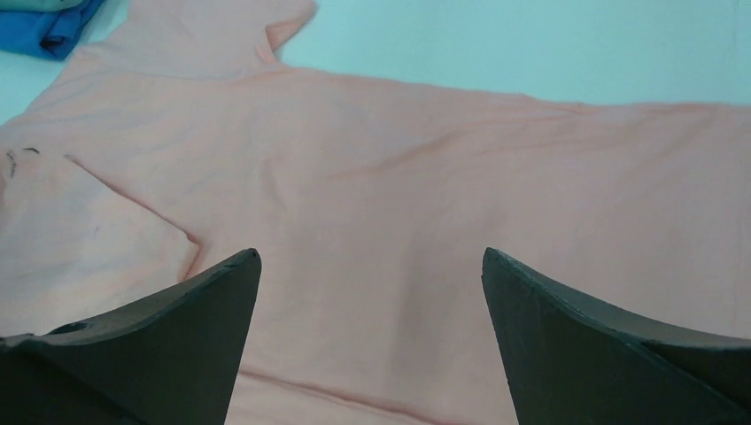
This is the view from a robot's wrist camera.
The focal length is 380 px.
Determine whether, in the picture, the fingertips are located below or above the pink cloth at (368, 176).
below

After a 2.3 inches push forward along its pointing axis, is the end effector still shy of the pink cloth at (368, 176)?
yep

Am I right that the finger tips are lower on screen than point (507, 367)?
nope

